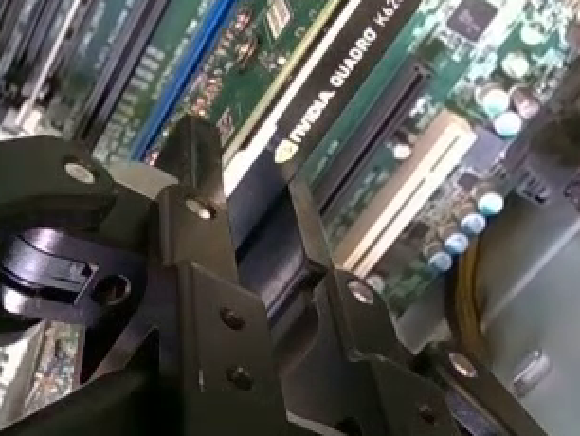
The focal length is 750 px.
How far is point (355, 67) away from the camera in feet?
0.43

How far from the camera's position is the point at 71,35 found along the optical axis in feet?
0.74

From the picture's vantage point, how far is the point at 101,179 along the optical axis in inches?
4.42

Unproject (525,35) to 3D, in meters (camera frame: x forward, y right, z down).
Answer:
(0.235, 0.071, -0.055)

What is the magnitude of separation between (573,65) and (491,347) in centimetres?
9.1

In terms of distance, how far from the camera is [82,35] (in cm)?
22.7

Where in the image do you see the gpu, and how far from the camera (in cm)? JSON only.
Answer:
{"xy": [347, 42], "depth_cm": 12.8}

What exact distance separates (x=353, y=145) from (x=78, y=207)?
155 mm

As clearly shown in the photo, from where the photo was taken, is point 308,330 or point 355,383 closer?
point 355,383

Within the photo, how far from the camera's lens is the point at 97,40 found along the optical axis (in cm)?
22.9

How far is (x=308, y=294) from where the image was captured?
13.2 cm

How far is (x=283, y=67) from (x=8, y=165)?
53 millimetres

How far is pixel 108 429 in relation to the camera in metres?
0.07

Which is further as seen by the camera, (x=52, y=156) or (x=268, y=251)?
(x=268, y=251)

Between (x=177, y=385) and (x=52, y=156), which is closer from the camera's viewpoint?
(x=177, y=385)

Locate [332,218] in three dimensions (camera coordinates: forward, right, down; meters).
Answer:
(0.264, 0.014, 0.000)

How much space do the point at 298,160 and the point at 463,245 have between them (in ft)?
0.45

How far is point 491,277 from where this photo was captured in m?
0.26
